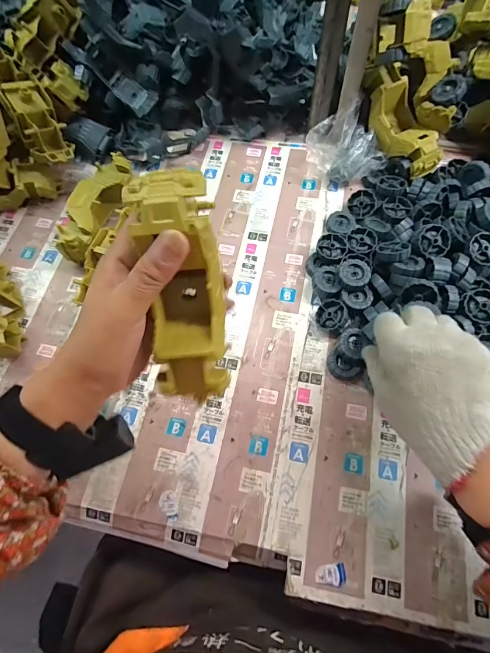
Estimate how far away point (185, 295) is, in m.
0.230
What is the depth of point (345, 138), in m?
0.468
